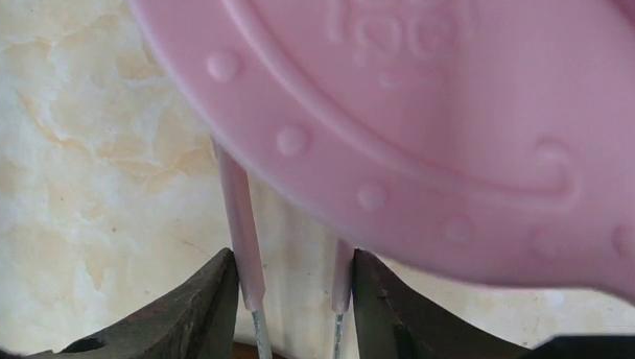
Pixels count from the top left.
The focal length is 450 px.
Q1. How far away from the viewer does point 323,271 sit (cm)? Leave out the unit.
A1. 17.0

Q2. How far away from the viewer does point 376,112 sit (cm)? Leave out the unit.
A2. 6.9

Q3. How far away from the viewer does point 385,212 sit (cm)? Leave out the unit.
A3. 7.1

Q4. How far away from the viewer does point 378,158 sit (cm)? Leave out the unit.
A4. 7.0

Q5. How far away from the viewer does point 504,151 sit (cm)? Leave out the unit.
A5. 6.9

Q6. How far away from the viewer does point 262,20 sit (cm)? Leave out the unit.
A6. 6.8

